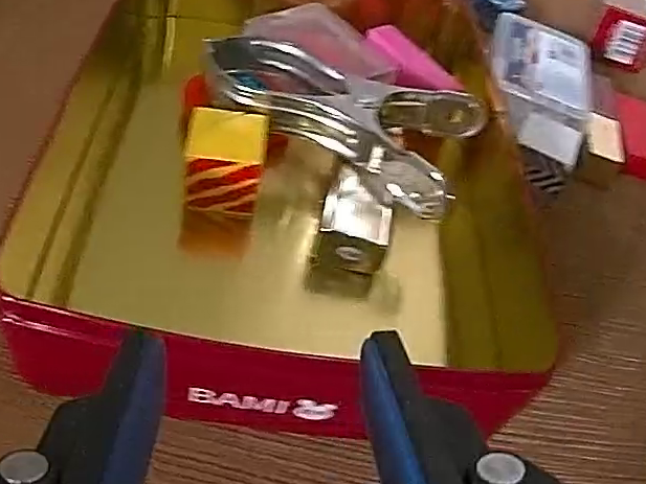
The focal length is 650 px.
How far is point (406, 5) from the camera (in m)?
0.334
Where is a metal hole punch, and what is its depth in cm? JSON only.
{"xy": [335, 106], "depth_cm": 28.0}
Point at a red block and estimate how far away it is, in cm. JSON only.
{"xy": [644, 147], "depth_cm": 31.7}
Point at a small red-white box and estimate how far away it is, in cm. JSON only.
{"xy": [628, 32], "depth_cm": 37.8}
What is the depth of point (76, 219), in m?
0.261
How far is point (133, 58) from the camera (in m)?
0.324
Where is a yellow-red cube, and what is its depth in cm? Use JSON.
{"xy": [225, 168], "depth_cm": 26.0}
